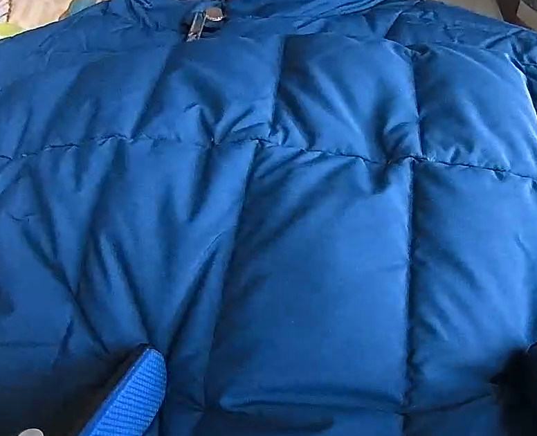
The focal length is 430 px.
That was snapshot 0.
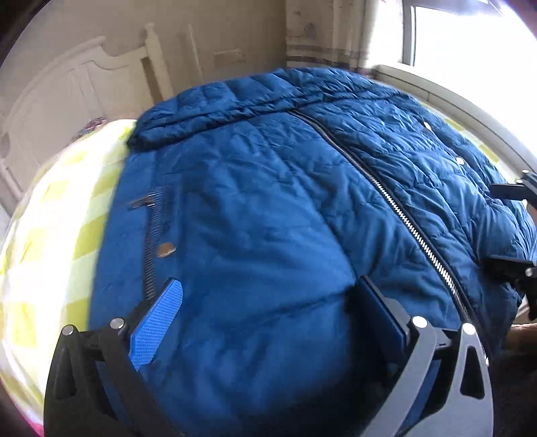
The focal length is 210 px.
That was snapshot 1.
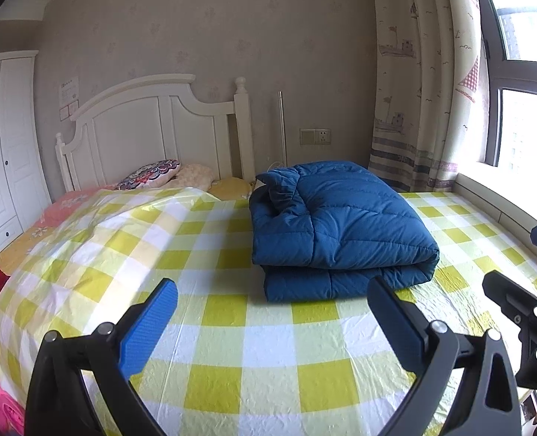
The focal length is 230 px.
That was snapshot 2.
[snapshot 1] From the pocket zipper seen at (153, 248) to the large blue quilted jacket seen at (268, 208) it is 9.4 centimeters.
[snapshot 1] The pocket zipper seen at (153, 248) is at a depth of 14.1 centimeters.
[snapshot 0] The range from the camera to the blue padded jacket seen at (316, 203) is 12.4 centimeters.
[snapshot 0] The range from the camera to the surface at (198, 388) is 10.6 centimeters.
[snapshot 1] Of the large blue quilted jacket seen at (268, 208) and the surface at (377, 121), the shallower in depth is the large blue quilted jacket seen at (268, 208).
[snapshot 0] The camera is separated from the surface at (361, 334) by 10.3 centimeters.
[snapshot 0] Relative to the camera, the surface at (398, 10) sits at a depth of 22.5 centimeters.
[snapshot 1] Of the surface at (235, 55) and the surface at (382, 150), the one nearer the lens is the surface at (382, 150).
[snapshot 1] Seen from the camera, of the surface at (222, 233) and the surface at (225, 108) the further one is the surface at (225, 108).
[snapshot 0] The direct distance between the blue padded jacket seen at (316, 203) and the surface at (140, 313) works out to 6.0 centimeters.
